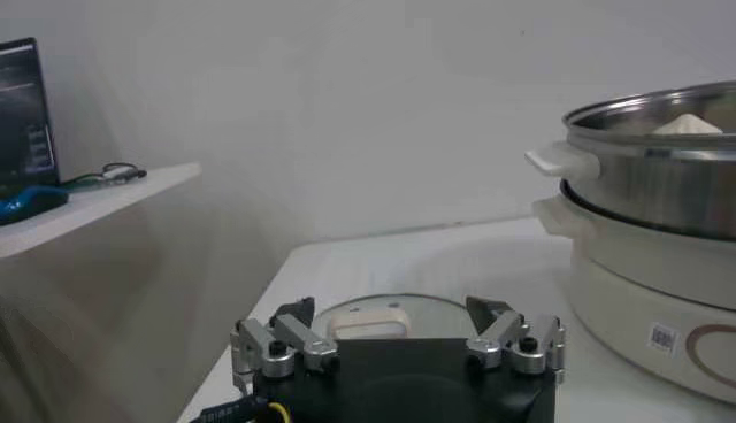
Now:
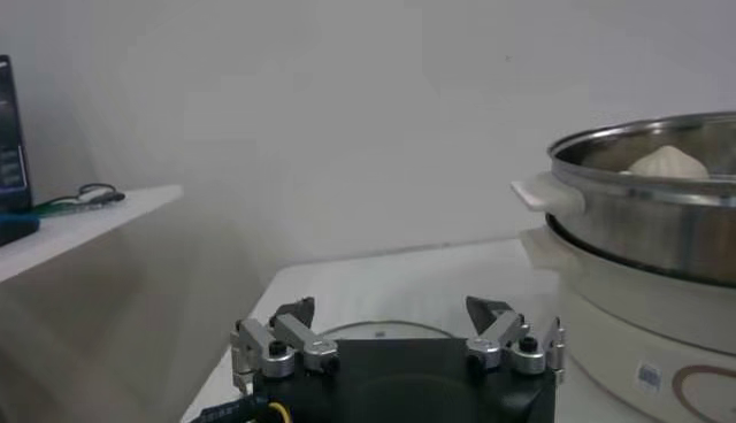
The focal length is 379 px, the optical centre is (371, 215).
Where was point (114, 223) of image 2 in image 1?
[137, 196]
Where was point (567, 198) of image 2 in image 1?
[582, 162]
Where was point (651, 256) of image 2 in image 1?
[667, 216]
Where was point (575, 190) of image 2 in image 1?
[591, 154]
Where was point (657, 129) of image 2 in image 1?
[676, 99]
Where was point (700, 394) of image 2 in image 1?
[714, 354]
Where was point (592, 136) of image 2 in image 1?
[609, 107]
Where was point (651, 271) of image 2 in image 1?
[666, 231]
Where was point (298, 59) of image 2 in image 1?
[313, 37]
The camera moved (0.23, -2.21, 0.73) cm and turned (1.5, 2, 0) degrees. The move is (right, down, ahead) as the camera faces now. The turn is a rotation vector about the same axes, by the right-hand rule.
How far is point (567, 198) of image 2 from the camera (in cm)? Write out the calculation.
Same point in image 1: (582, 162)
Lens distortion: small
Without the rotation = (582, 162) rotated by (-1.5, -2, 0) degrees = (564, 173)
Parallax in y = 173 - 198 = -25 px
Pixels from centre = 173 - 215 = -42 px
Depth = (focal length * move down - pixels from centre * move ahead) / parallax = (379 * (-2.21) - (-42) * 0.73) / (-25) = (-837.59 - (-30.66)) / (-25) = -806.93 / (-25) = 32.3 cm
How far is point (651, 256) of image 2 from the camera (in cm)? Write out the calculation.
Same point in image 1: (667, 216)
Lens distortion: small
Without the rotation = (667, 216) rotated by (-1.5, -2, 0) degrees = (646, 226)
Parallax in y = 226 - 256 = -30 px
Pixels from centre = 226 - 215 = 11 px
Depth = (focal length * move down - pixels from centre * move ahead) / parallax = (379 * (-2.21) - 11 * 0.73) / (-30) = (-837.59 - 8.03) / (-30) = -845.62 / (-30) = 28.2 cm
